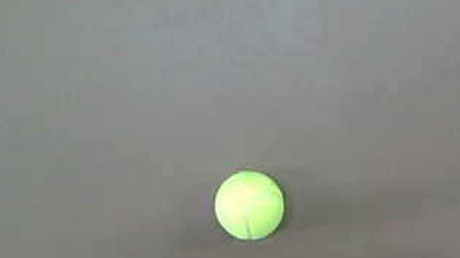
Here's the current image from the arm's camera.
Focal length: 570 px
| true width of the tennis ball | 6.5 centimeters |
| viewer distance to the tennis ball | 52.8 centimeters |
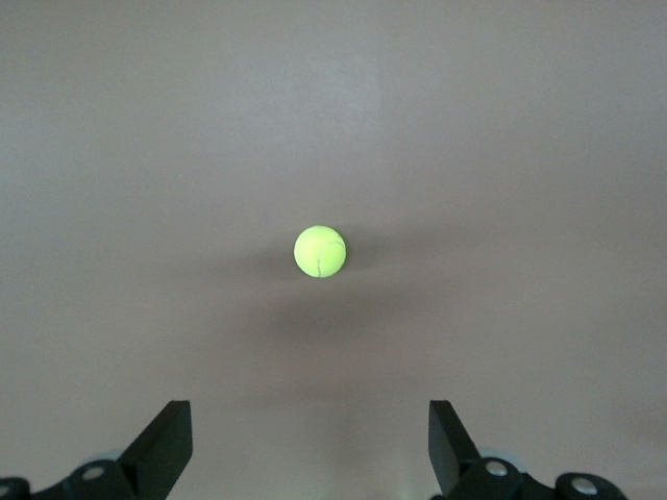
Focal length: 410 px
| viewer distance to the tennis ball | 49.7 centimeters |
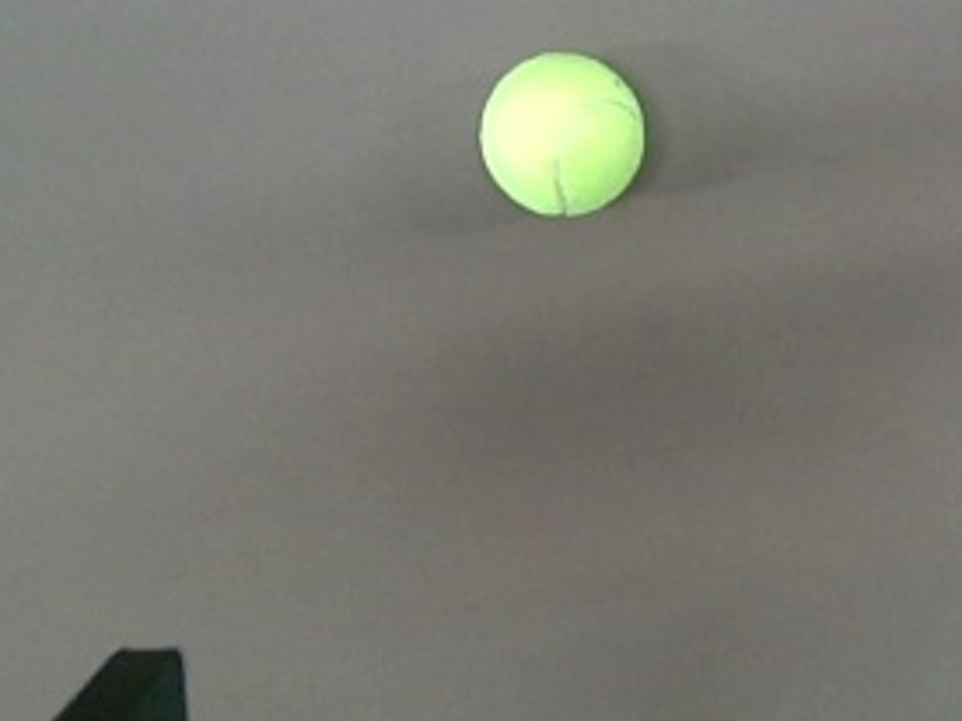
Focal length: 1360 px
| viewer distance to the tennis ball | 52.8 centimeters |
